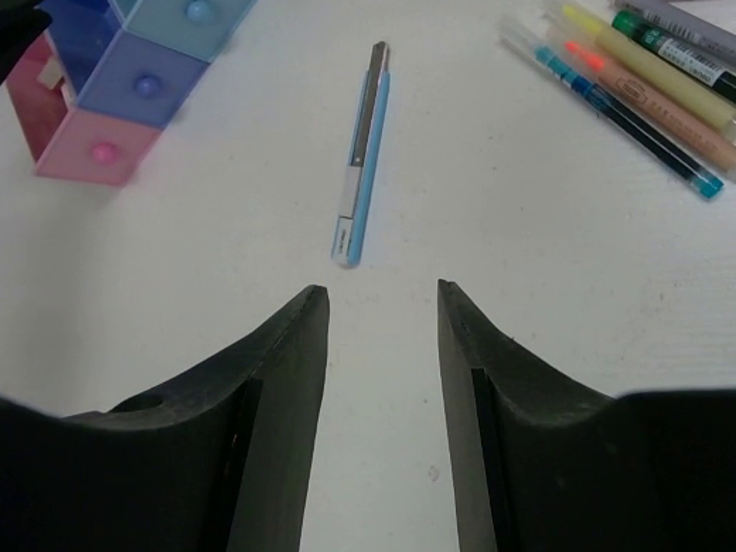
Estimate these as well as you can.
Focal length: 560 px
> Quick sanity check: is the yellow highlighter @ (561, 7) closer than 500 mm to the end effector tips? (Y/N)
Y
